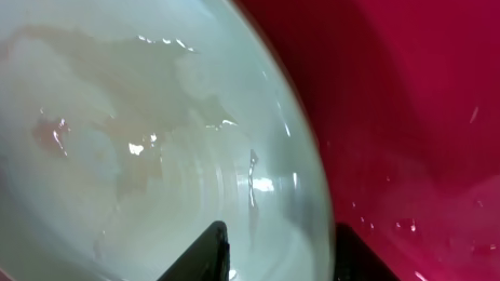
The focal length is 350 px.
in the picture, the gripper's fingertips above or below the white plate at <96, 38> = below
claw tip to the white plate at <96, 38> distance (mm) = 80
